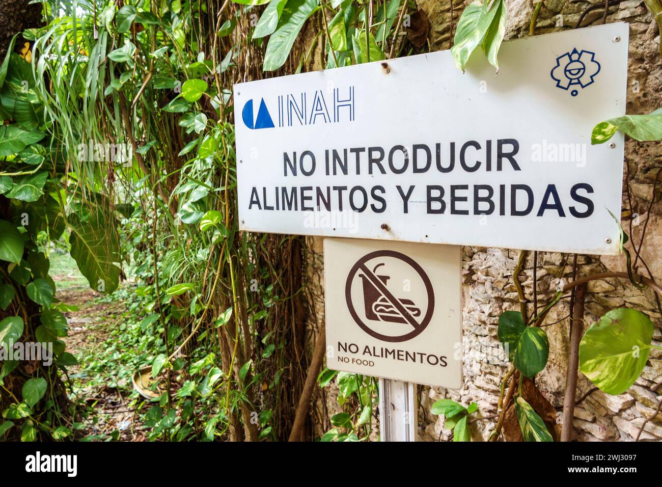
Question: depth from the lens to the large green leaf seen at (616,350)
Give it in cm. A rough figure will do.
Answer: 103 cm

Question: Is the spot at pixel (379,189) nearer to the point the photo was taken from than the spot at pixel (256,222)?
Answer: Yes

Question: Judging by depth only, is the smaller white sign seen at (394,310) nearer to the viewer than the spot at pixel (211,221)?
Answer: Yes

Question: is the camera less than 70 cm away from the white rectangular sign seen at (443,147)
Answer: No

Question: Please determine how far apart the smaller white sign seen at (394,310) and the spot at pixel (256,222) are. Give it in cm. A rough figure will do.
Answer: 38 cm

